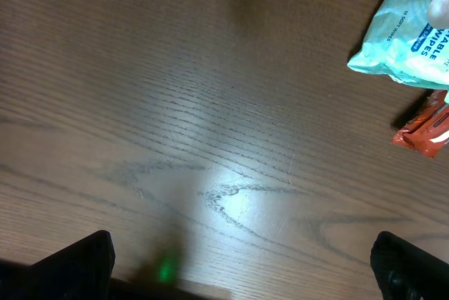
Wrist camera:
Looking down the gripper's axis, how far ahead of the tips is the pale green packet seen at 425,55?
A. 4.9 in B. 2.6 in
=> A
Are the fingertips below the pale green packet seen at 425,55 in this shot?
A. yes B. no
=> A
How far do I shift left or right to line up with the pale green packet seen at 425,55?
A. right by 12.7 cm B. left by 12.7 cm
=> A
